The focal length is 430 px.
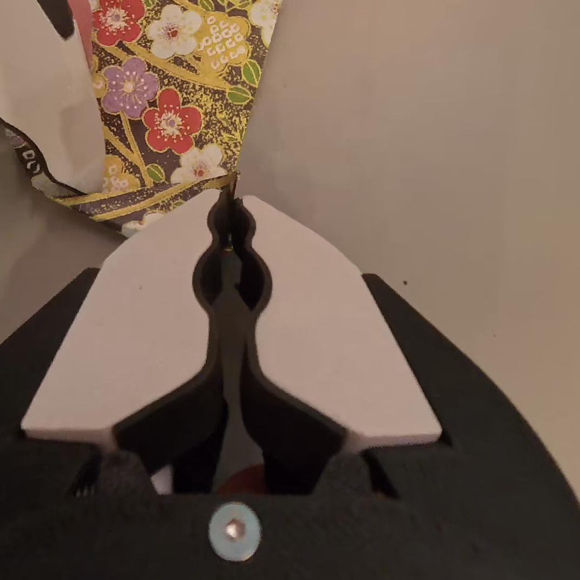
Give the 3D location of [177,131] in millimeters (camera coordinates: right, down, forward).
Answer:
(-38, -53, 135)

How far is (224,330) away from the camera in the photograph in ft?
0.482

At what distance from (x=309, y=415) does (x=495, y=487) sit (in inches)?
1.00

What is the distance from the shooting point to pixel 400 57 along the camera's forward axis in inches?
5.75

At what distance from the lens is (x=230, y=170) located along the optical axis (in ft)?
0.459

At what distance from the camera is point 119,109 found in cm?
13.2

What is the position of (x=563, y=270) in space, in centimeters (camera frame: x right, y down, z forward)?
(8.9, -0.8, 16.0)

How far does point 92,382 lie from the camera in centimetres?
6.9

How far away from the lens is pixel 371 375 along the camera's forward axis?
0.077 meters

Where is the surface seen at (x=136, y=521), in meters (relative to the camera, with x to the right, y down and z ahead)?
(-0.018, 0.026, 0.052)

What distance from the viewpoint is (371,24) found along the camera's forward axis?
0.472ft

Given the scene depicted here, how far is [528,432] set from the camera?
0.073 metres

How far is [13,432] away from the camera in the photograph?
6.1 centimetres
